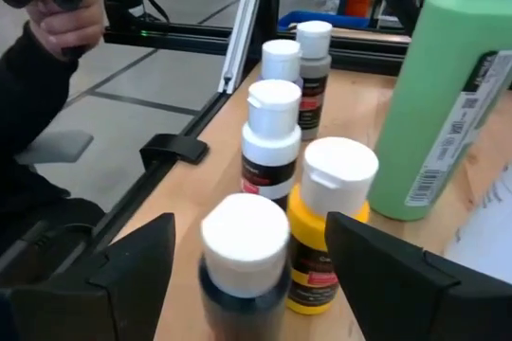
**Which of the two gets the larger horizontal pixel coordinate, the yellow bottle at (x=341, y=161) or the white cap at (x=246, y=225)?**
The yellow bottle

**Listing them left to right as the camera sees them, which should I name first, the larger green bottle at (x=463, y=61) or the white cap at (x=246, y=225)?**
The white cap

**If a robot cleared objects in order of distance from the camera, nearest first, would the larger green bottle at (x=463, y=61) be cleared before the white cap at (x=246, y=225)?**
No

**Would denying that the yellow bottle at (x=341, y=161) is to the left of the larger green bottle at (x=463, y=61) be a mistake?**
Yes

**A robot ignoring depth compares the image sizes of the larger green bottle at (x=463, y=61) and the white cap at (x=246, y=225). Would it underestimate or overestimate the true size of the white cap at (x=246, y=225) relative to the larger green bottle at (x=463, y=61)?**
Overestimate

